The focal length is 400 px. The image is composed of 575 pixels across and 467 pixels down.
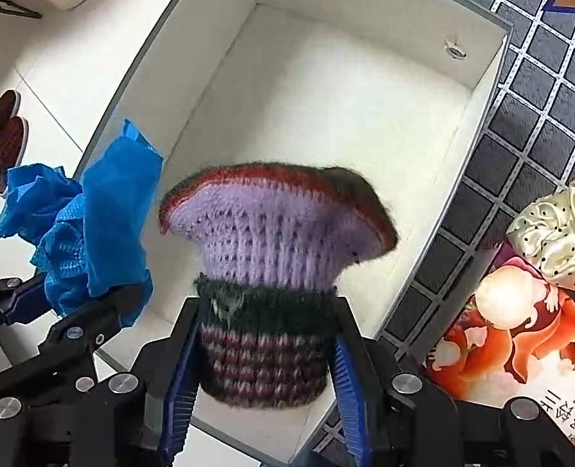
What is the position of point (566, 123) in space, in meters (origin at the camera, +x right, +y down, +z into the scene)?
(0.228, -0.084, 0.255)

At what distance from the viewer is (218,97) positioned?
30.9 centimetres

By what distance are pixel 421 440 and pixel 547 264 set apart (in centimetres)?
18.1

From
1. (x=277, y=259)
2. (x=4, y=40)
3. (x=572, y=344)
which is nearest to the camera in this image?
(x=277, y=259)

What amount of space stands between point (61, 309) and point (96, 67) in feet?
3.662

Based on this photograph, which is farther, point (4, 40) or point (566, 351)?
point (4, 40)

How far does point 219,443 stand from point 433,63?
94.3 cm

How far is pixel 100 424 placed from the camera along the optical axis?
0.065 metres

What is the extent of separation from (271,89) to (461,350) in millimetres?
234

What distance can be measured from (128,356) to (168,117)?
0.177 m

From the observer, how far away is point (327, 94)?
29.2cm

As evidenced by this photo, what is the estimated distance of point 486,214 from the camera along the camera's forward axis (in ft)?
0.882

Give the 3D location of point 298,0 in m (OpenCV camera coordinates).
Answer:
(0.011, -0.183, 0.274)

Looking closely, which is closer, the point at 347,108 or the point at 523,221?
the point at 523,221

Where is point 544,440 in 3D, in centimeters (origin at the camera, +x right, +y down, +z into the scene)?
(5.2, 4.2, 5.9)

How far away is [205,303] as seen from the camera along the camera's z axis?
10.3 cm

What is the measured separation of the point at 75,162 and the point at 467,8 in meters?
1.095

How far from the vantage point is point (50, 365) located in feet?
0.396

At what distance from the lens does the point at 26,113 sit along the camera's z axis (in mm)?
1080

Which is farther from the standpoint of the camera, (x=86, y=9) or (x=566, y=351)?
(x=86, y=9)

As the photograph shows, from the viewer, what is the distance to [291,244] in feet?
0.298

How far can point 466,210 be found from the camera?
273 millimetres

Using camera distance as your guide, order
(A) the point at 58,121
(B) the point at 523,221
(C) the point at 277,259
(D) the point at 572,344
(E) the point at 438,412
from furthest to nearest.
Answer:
(A) the point at 58,121, (B) the point at 523,221, (D) the point at 572,344, (C) the point at 277,259, (E) the point at 438,412
